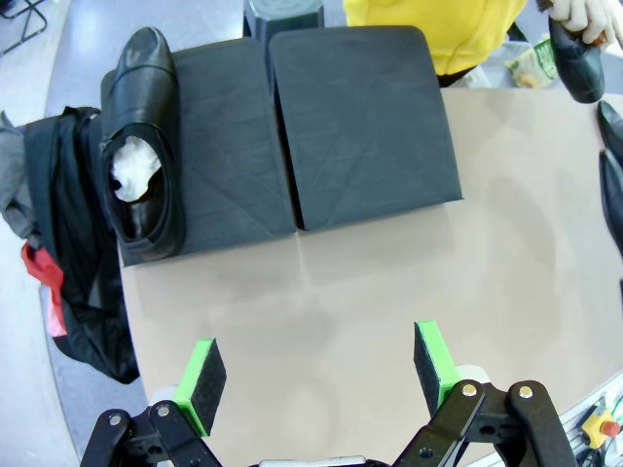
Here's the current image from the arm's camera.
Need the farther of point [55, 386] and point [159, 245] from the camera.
Point [55, 386]
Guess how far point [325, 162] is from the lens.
41.0 cm
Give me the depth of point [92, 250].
74.5 cm
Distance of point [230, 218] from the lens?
39.7 cm
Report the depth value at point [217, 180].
39.4 cm
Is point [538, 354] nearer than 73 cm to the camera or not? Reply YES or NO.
YES
